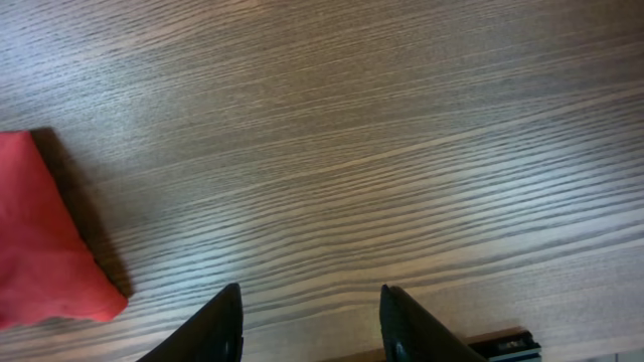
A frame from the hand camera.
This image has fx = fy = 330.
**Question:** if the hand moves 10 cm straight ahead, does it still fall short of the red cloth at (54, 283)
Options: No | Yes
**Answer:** Yes

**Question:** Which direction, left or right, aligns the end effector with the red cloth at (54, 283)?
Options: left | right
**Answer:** left

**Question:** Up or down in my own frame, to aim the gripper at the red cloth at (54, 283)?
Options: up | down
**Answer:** down

